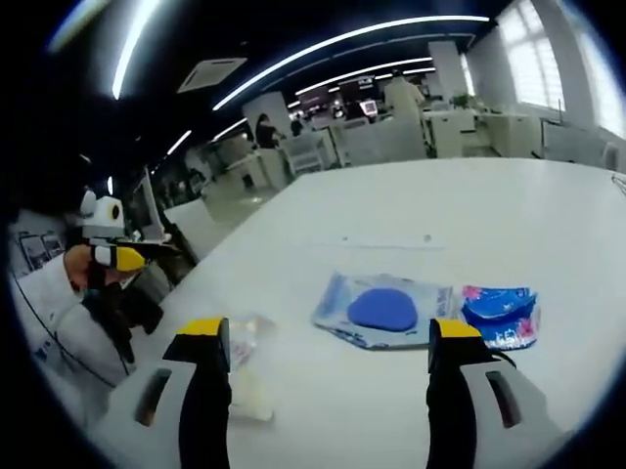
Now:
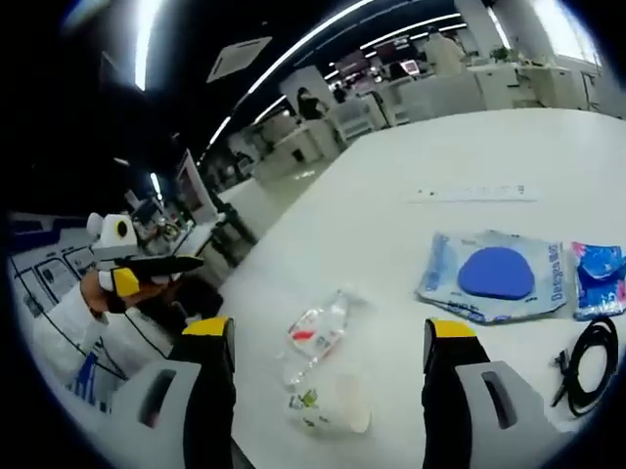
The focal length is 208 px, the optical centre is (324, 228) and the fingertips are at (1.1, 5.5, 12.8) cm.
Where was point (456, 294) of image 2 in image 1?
[344, 323]
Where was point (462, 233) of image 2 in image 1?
[358, 274]
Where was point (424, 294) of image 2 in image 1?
[317, 321]
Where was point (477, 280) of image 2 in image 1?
[363, 314]
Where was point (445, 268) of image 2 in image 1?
[338, 302]
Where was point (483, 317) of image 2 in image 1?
[365, 343]
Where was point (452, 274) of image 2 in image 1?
[343, 307]
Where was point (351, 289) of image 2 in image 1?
[263, 312]
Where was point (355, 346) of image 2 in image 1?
[262, 356]
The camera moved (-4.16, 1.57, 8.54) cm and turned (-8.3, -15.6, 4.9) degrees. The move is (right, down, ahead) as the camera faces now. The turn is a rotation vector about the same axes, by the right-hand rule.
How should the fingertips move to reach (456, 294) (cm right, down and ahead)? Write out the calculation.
Match in image 1: (344, 323)
Lens distortion: too large to triangulate
Depth by eye ~ 21.2 cm
Right of the camera ~ 16.5 cm
Down from the camera ~ 8.3 cm
From the fingertips = (right, down, depth) - fingertips = (16.5, 8.3, 21.2) - (1.1, 5.5, 12.8) = (15.4, 2.8, 8.4) cm
Between the fingers? no
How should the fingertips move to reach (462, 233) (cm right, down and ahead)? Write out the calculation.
Match in image 1: (358, 274)
Lens distortion: too large to triangulate
Depth by eye ~ 26.8 cm
Right of the camera ~ 21.2 cm
Down from the camera ~ 0.7 cm
From the fingertips = (right, down, depth) - fingertips = (21.2, 0.7, 26.8) - (1.1, 5.5, 12.8) = (20.1, -4.8, 14.0) cm
Between the fingers? no
